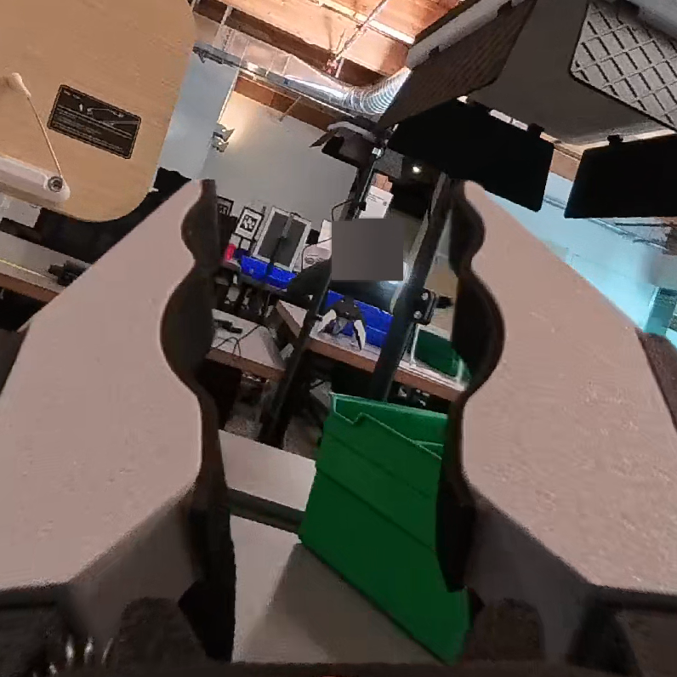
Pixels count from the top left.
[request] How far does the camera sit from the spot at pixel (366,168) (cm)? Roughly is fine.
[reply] ~174 centimetres.
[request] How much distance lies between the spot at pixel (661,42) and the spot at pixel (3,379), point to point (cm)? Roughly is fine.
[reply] ~44 centimetres.
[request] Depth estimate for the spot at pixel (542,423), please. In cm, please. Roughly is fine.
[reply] ~8 centimetres.
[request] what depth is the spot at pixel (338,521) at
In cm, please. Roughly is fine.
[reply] ~47 centimetres.
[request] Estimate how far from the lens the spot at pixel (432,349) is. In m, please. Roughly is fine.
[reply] ~2.25 metres.
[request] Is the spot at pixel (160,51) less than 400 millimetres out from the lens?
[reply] Nope.
